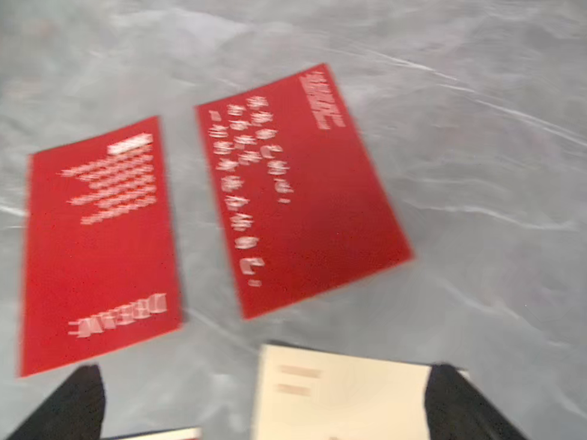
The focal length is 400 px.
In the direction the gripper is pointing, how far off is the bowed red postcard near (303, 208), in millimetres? Roughly 148 millimeters
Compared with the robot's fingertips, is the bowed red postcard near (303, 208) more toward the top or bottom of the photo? Top
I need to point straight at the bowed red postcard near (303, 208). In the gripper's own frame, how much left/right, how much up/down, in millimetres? Right: 34 millimeters, then down: 48 millimeters
